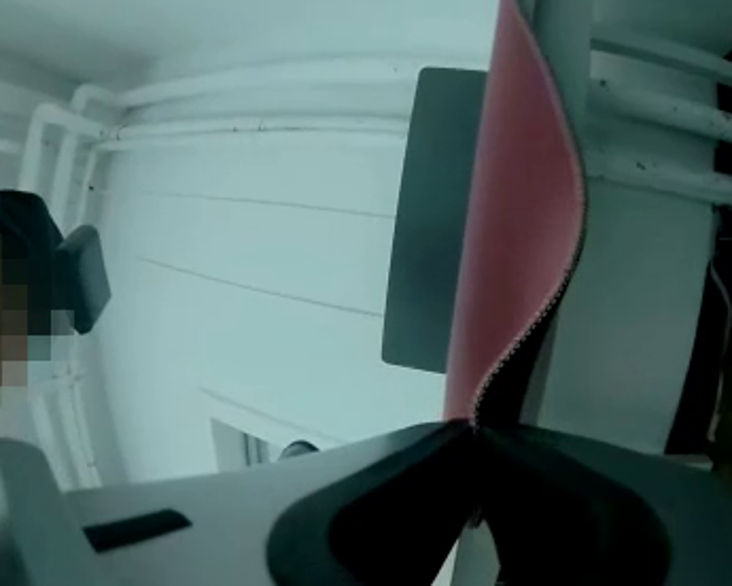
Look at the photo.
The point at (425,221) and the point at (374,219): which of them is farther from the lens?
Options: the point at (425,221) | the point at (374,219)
the point at (374,219)
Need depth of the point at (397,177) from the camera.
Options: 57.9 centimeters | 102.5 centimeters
102.5 centimeters
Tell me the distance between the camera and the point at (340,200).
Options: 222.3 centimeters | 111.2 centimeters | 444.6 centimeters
111.2 centimeters
